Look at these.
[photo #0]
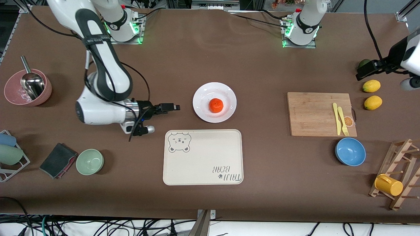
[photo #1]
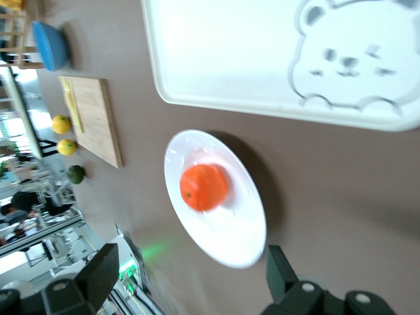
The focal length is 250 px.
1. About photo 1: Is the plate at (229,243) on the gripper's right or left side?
right
